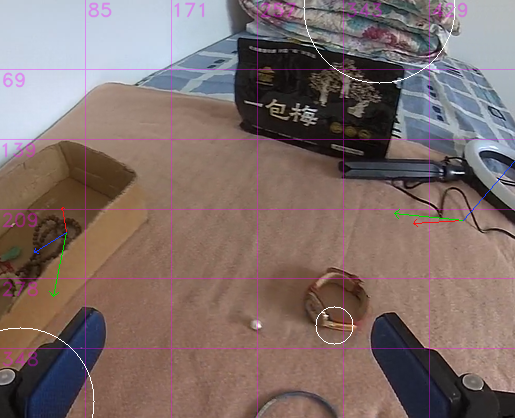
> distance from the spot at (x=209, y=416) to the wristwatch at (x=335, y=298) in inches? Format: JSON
{"estimate_in": 6.1}
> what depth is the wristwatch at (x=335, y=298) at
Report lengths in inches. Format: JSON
{"estimate_in": 11.4}
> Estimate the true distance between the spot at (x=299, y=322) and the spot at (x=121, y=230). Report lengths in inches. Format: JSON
{"estimate_in": 7.8}
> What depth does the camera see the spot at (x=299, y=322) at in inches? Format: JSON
{"estimate_in": 10.7}
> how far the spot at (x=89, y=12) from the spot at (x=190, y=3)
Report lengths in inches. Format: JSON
{"estimate_in": 15.0}
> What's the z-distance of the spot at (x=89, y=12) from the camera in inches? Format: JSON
{"estimate_in": 19.6}
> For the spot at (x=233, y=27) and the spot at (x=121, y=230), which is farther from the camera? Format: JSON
{"estimate": "spot at (x=233, y=27)"}
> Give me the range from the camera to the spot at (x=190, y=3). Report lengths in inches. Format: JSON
{"estimate_in": 31.0}
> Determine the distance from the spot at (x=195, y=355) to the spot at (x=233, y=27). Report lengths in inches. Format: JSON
{"estimate_in": 44.9}
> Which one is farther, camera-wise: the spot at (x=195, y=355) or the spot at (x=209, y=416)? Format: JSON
{"estimate": "spot at (x=195, y=355)"}
